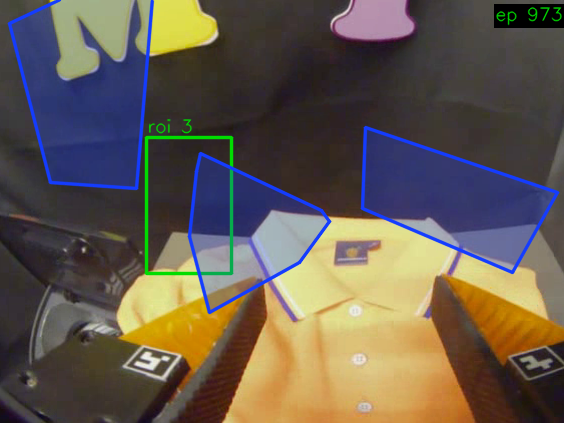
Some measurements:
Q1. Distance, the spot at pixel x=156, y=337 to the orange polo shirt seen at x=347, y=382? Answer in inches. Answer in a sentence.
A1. The spot at pixel x=156, y=337 and the orange polo shirt seen at x=347, y=382 sit about 5.0 inches from each other.

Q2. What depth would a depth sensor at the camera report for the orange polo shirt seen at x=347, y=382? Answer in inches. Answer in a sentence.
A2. Relative to the camera, the orange polo shirt seen at x=347, y=382 sits at a depth of 6.8 inches.

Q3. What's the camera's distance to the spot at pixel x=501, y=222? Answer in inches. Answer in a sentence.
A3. The z-distance from the camera to the spot at pixel x=501, y=222 is 22.2 inches.

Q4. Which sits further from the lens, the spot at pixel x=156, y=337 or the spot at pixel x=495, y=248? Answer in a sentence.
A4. Of the pair the spot at pixel x=495, y=248 and the spot at pixel x=156, y=337, the one farther out is the spot at pixel x=495, y=248.

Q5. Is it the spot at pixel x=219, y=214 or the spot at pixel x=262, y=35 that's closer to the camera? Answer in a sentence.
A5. Of the spot at pixel x=219, y=214 and the spot at pixel x=262, y=35, nearest the camera position is the spot at pixel x=262, y=35.

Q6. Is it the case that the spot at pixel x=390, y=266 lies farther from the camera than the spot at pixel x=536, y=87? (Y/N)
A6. N.

